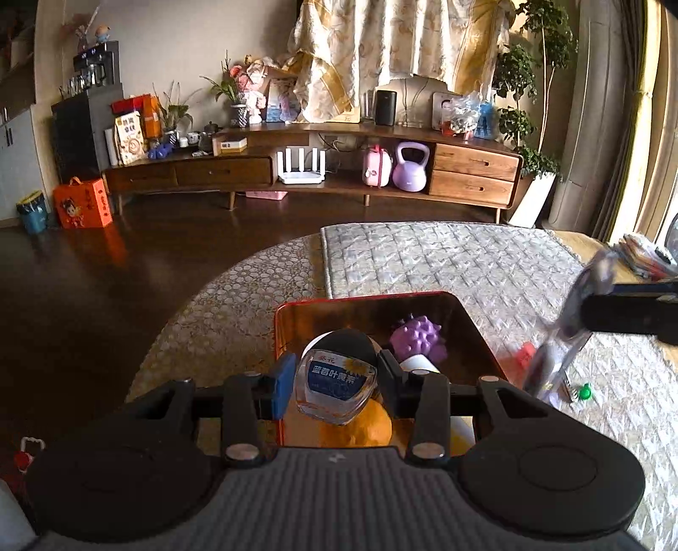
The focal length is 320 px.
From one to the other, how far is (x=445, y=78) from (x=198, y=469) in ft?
6.03

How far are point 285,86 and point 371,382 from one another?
1.88 m

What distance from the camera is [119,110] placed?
1.48 meters

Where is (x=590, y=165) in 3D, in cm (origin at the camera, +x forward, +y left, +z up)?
(131.9, -148.7, 68.7)

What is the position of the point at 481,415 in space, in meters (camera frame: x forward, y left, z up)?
(0.079, -0.042, -0.038)

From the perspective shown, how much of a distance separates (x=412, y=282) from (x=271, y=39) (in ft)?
5.84

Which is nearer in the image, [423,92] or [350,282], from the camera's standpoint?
[350,282]

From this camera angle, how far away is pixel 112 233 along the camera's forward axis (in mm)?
1578

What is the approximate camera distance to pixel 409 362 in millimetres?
251

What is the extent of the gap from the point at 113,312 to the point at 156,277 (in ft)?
0.89

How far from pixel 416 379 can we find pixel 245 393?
0.194 ft

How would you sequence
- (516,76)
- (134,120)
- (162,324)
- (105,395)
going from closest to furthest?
(105,395) < (162,324) < (516,76) < (134,120)

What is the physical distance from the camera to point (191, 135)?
1662 millimetres

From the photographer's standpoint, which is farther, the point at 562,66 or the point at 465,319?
the point at 562,66

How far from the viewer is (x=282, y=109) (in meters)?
1.64

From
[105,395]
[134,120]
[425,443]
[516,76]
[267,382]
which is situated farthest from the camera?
[134,120]

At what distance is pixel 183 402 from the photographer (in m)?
0.08

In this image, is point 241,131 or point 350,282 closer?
point 350,282

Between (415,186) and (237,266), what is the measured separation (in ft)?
4.48

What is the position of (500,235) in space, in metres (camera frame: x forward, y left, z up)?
(0.568, -0.326, 0.093)

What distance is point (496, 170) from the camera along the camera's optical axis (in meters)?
1.50

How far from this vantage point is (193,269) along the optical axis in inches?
52.42

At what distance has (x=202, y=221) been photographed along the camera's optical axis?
5.506ft
